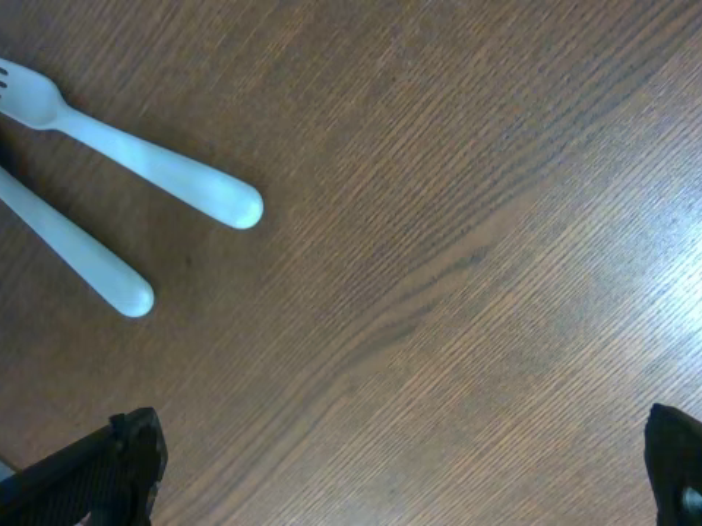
(1) Estimate how far the point at <632, 43> lies from the point at <220, 383> in the physical scene. (in cm)
Solution: Close to 25.8 cm.
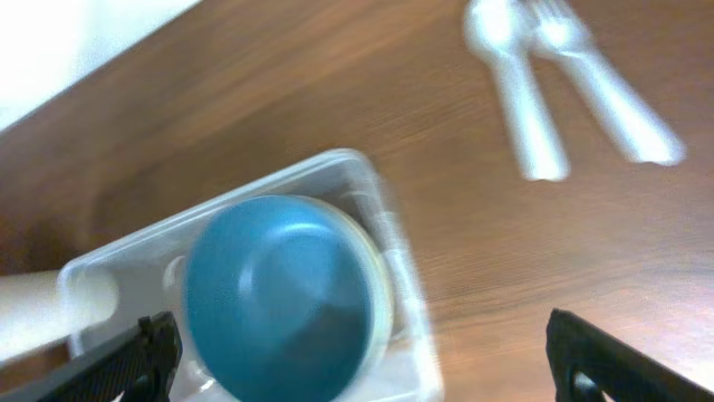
(2) Estimate how far the point at <167, 383> lies from the point at <129, 231> in the physical scene. (in cm)
Solution: Close to 42.0 cm.
